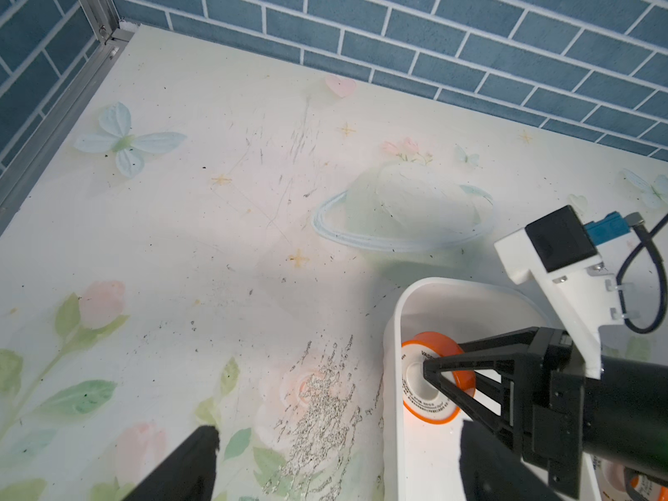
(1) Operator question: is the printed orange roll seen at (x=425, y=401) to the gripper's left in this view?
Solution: No
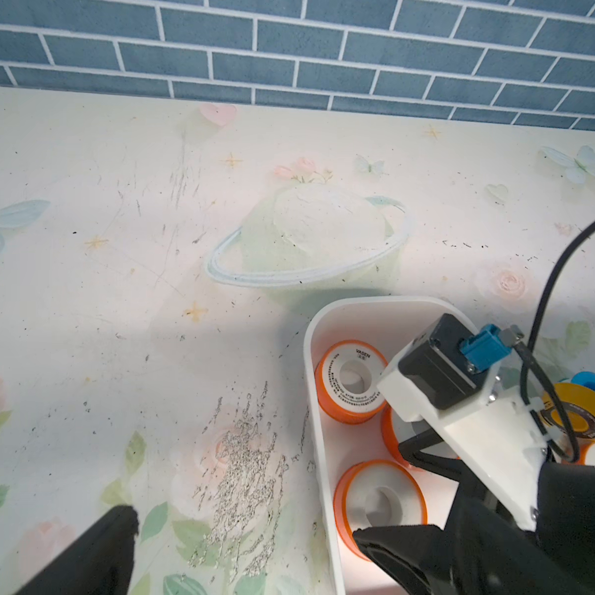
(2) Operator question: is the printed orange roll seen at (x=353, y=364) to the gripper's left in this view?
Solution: No
